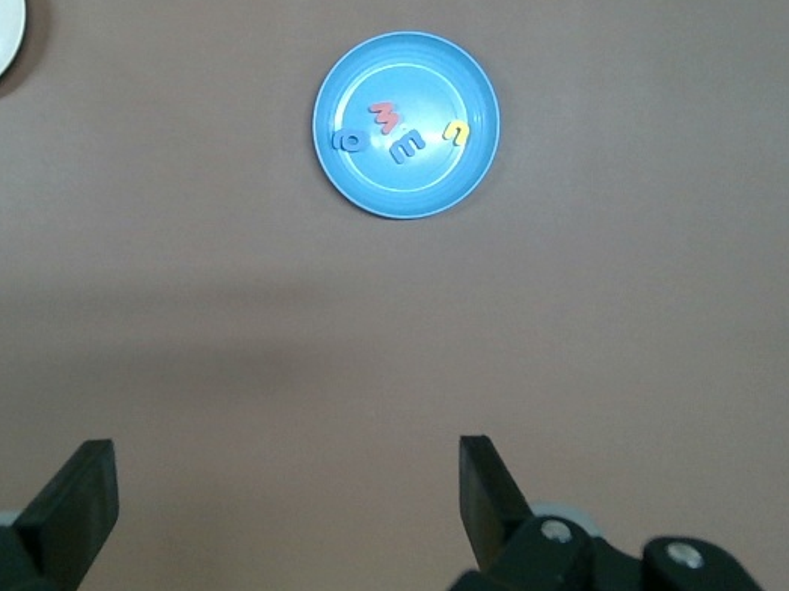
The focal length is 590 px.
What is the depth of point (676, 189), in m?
0.626
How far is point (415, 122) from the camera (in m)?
0.634
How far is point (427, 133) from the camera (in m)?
0.634
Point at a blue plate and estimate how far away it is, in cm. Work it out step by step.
Pixel: (406, 109)
Opposite edges: (313, 125), (498, 125)
Apparent size = 498 - 313 = 185 px
Physical size ≈ 19.6 cm
Depth = focal length · physical size / apparent size = 590 · 19.6 / 185 = 62.5 cm
